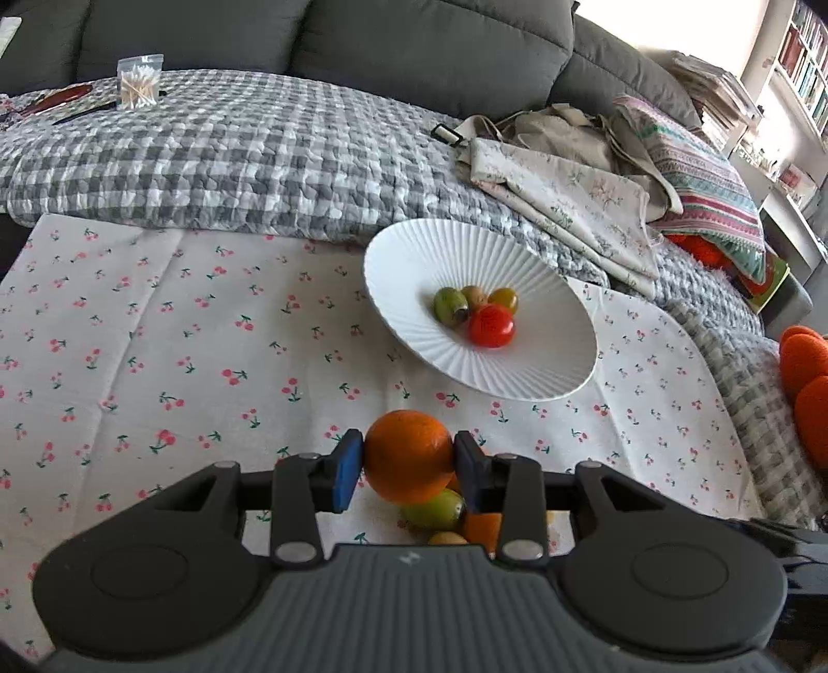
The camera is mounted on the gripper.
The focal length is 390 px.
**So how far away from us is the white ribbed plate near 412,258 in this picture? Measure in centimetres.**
roughly 34 centimetres

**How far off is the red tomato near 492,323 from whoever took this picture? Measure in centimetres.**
roughly 31 centimetres

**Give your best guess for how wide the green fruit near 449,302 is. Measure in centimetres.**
roughly 3 centimetres

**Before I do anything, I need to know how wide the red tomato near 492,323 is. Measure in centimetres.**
roughly 4 centimetres

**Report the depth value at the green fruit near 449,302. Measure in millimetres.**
roughly 315 millimetres

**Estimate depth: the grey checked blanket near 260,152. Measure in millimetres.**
roughly 332 millimetres

